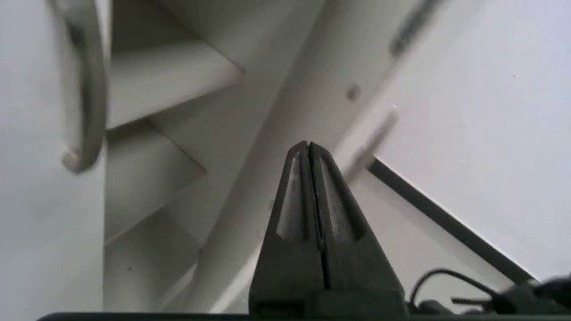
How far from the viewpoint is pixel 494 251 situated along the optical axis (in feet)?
2.997

